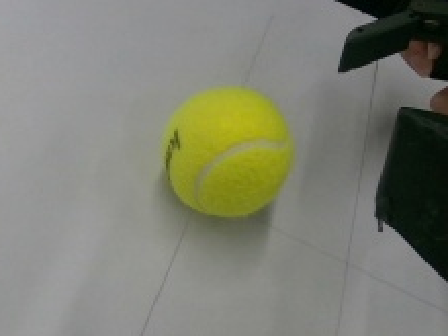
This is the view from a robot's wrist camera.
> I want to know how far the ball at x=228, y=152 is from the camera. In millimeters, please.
Approximately 205 millimeters.
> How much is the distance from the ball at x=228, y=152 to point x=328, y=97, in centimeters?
Around 16.4 centimeters.
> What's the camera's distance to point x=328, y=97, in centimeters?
34.5 centimeters from the camera.
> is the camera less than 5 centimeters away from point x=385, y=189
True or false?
false
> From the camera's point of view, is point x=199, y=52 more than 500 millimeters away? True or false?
false
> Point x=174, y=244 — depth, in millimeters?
I'd estimate 234 millimeters.
